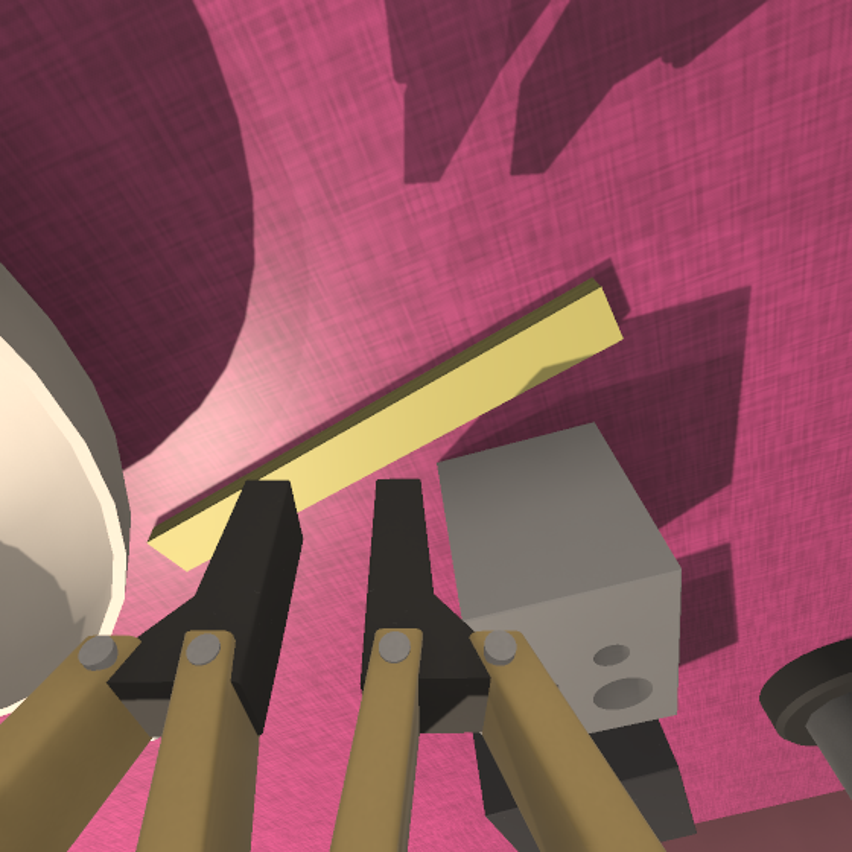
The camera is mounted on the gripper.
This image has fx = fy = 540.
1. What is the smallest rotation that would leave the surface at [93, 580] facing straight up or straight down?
about 65 degrees
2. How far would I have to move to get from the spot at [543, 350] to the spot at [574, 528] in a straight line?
about 0.056 m
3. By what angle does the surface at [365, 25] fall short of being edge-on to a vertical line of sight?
about 90 degrees
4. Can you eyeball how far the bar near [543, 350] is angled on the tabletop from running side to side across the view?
about 31 degrees
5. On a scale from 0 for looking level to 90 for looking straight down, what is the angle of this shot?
about 54 degrees
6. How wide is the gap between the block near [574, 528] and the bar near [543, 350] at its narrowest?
about 0.016 m
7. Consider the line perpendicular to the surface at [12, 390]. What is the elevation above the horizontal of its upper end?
about 78 degrees
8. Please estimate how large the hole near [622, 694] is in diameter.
about 0.020 m
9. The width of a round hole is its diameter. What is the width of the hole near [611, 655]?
about 0.011 m
